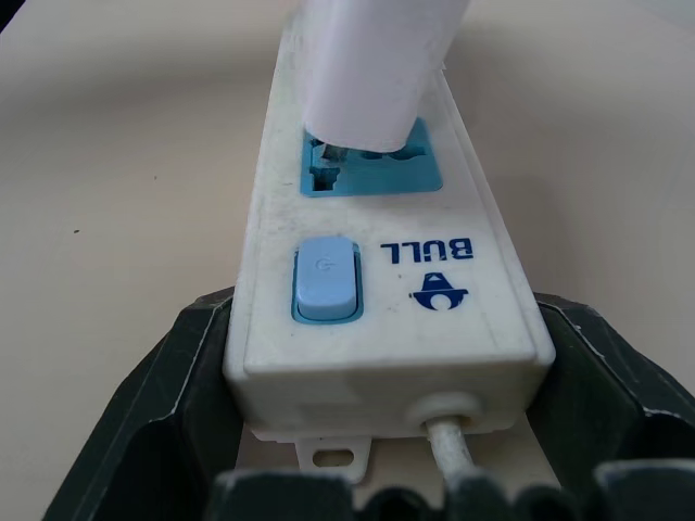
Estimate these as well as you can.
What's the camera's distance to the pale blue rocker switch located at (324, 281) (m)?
Looking through the camera, the pale blue rocker switch located at (324, 281) is about 0.076 m away.

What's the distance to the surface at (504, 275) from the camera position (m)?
The estimated depth of the surface at (504, 275) from the camera is 0.078 m.

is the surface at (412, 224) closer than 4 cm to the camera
No.

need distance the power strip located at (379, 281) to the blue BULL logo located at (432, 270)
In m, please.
The power strip located at (379, 281) and the blue BULL logo located at (432, 270) sit about 0.010 m from each other.

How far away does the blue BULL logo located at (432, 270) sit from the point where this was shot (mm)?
Along the camera's viewing axis, the blue BULL logo located at (432, 270) is 79 mm out.

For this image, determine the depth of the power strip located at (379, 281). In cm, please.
The power strip located at (379, 281) has a depth from the camera of 7.8 cm.

